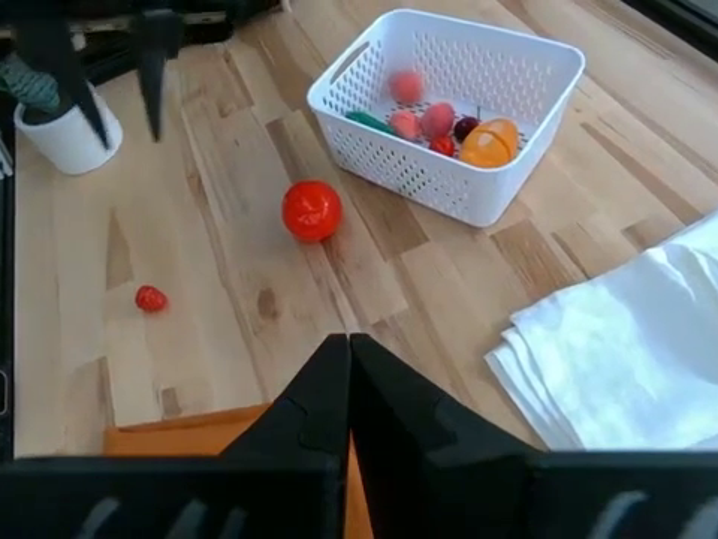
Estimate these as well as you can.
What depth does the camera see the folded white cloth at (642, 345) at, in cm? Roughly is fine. Roughly 33 cm.
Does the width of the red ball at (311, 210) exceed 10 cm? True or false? false
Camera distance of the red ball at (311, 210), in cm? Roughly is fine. About 43 cm.
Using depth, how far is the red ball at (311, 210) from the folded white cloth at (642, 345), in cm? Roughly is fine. Estimated: 27 cm.
